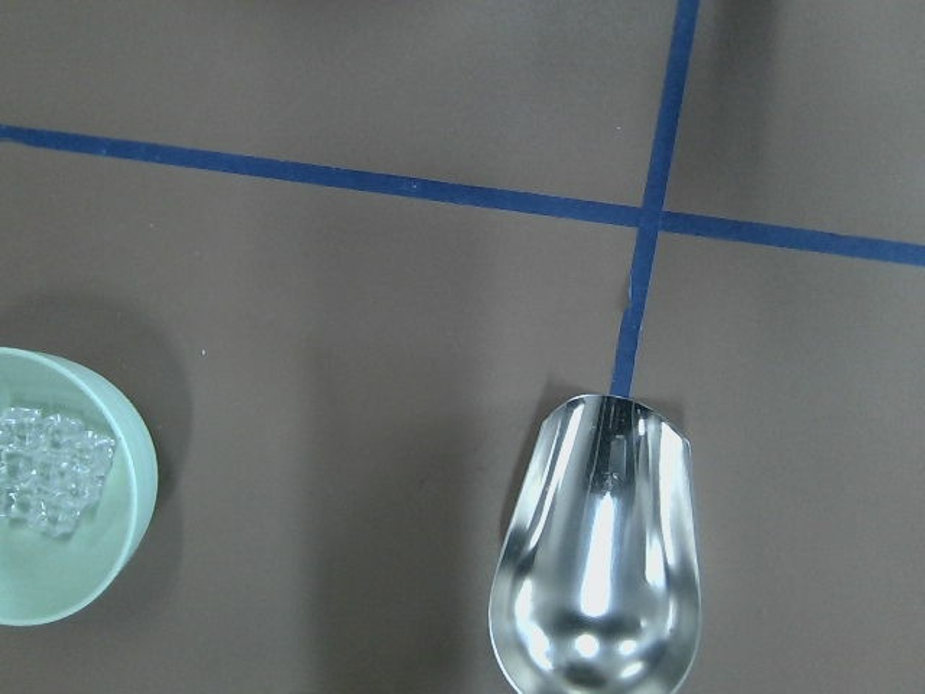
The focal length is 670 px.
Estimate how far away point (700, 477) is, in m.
0.337
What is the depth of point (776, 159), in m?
0.322
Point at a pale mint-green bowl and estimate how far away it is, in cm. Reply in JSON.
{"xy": [71, 571], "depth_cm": 35.4}
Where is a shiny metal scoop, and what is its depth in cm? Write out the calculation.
Pixel: (600, 566)
Endpoints: (502, 544), (695, 544)
Size in the image = 695 - 502 = 193 px
Actual size ≈ 9.3 cm
Distance from the camera = focal length × actual size / size in the image = 670 × 9.3 / 193 = 32.3 cm
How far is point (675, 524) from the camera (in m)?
0.321
